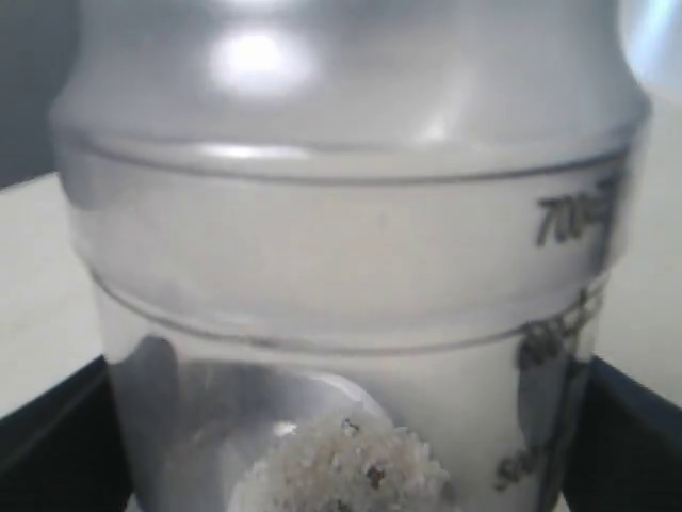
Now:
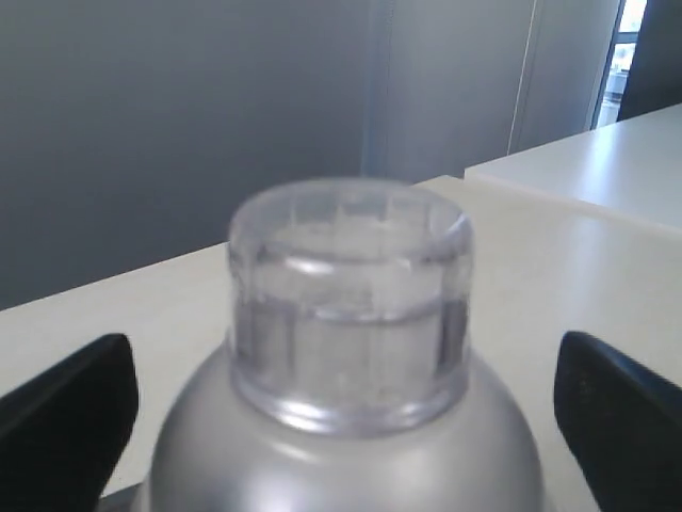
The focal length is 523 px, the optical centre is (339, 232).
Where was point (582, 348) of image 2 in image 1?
on the gripper
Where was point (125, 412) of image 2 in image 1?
on the gripper
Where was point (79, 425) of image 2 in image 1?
on the gripper
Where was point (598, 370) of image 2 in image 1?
on the gripper
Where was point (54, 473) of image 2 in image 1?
on the gripper
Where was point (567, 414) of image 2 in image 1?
on the gripper
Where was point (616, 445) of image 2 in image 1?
on the gripper
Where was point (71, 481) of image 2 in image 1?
on the gripper
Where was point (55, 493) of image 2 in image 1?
on the gripper
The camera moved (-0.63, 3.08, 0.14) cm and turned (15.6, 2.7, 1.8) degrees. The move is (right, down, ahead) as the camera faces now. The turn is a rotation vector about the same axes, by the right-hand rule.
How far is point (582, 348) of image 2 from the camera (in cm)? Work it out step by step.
Same point in image 1: it moves with the camera, so can't triangulate
Estimated depth ≈ 10.8 cm
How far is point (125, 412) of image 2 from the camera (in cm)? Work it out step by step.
Same point in image 1: it moves with the camera, so can't triangulate
Estimated depth ≈ 11.4 cm
